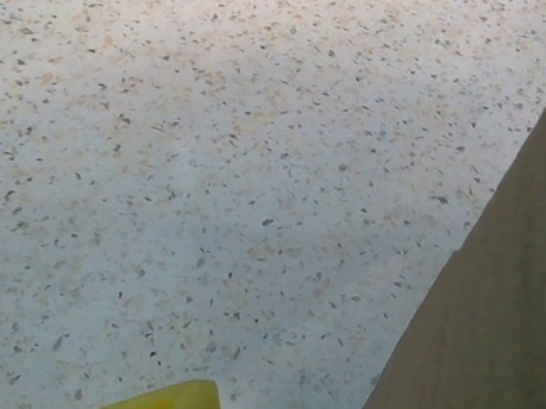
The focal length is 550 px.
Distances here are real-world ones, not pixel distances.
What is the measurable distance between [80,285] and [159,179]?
49 millimetres

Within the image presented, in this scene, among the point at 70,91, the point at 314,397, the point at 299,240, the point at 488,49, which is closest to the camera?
the point at 314,397

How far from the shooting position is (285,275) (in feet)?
0.649

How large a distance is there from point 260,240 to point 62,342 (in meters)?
0.074

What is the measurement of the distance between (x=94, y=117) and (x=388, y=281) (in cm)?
13.3

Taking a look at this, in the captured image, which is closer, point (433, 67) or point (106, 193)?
point (106, 193)

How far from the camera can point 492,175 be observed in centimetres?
22.3

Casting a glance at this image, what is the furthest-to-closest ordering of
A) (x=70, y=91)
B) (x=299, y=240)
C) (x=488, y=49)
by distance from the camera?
(x=488, y=49) → (x=70, y=91) → (x=299, y=240)

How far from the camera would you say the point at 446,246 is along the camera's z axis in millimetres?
206

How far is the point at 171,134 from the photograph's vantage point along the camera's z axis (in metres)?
0.223

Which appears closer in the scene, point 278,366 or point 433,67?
point 278,366

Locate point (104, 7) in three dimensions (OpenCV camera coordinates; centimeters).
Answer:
(-7.6, -8.9, 25.3)

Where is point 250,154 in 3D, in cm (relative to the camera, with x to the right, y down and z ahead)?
(-0.8, -2.0, 22.1)

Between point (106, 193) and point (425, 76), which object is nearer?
point (106, 193)

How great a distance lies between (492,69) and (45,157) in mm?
199

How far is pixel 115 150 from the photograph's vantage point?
8.62 inches

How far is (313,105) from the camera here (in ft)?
0.769

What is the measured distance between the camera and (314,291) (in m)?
0.195

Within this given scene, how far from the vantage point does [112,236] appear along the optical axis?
20.2cm

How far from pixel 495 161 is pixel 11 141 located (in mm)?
196

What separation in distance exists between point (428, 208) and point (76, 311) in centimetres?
13.5

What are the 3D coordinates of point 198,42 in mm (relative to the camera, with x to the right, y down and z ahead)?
(-32, -72, 247)

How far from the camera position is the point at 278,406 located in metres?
0.176
